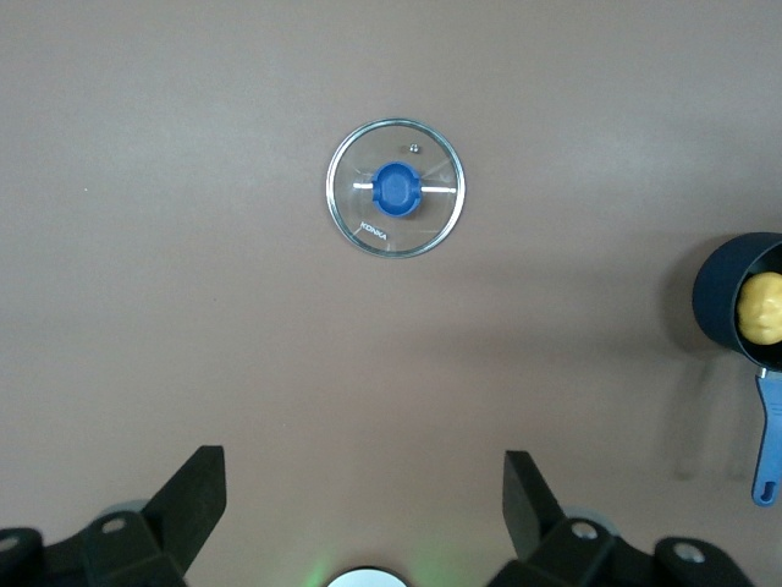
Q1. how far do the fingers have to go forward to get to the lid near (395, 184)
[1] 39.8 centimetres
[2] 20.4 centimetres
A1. [1]

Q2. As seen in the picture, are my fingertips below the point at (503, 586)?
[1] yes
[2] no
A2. [2]

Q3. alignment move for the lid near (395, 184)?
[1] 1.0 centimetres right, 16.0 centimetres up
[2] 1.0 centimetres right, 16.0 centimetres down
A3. [1]

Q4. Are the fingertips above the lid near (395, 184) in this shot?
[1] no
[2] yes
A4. [1]

